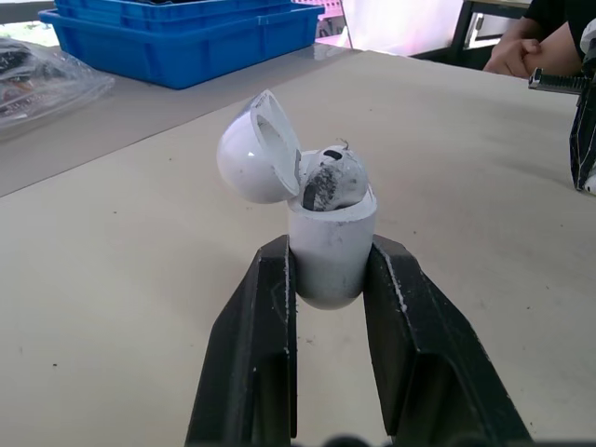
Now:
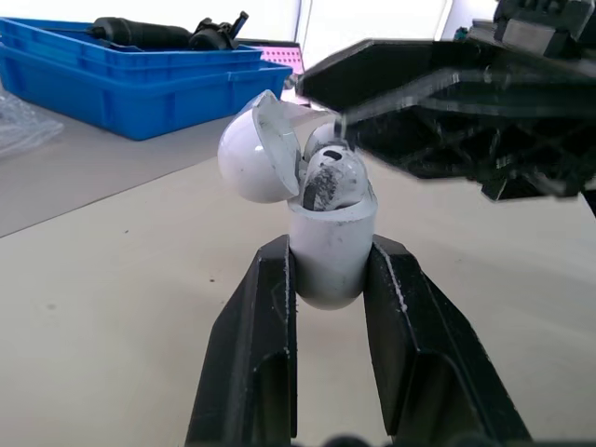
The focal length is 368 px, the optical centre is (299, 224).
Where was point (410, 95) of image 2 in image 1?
moved
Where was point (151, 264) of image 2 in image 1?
[192, 182]
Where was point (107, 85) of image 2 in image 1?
[147, 38]
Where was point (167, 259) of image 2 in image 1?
[205, 177]
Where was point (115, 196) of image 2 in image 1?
[162, 134]
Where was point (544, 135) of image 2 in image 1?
moved
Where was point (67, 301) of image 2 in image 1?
[126, 208]
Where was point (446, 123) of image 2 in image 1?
moved
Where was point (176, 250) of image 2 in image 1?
[213, 170]
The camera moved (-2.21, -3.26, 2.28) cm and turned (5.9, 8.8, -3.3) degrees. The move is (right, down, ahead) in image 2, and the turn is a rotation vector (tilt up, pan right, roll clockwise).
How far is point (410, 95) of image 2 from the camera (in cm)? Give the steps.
In image 1: it moved, so can't triangulate
Depth by eye ≈ 7.9 cm
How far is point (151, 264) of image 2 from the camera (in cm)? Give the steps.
In image 1: (192, 182)
Lens distortion: small
Without the rotation = (192, 182) rotated by (-5.9, -8.8, 3.3) degrees = (130, 211)
Disparity in y = 211 - 264 = -53 px
Pixels from centre = 211 - 224 = -13 px
Depth = (focal length × move down - pixels from centre × move ahead) / disparity = (368 × (-3.26) - (-13) × 2.28) / (-53) = (-1199.68 - (-29.64)) / (-53) = -1170.04 / (-53) = 22.1 cm
